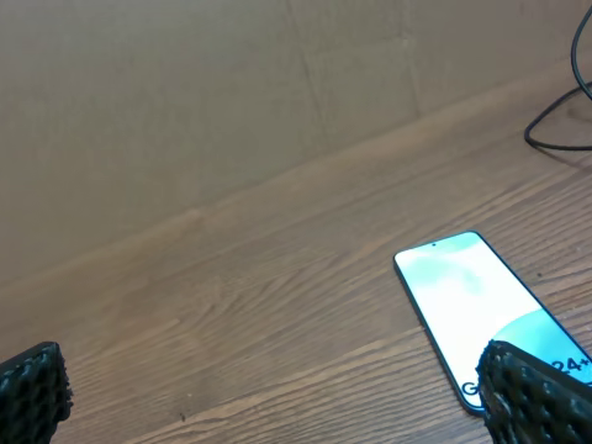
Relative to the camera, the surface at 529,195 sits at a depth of 39.6 centimeters.
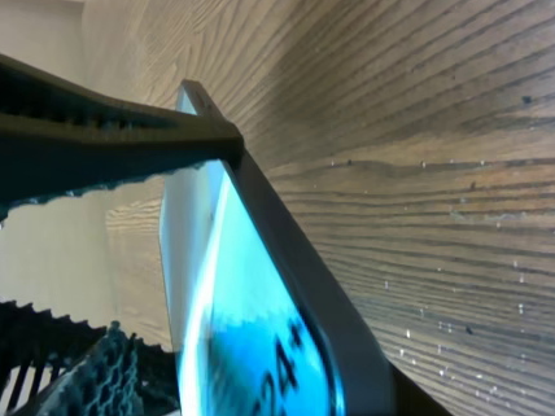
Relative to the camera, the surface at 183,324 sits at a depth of 12.9 centimeters.
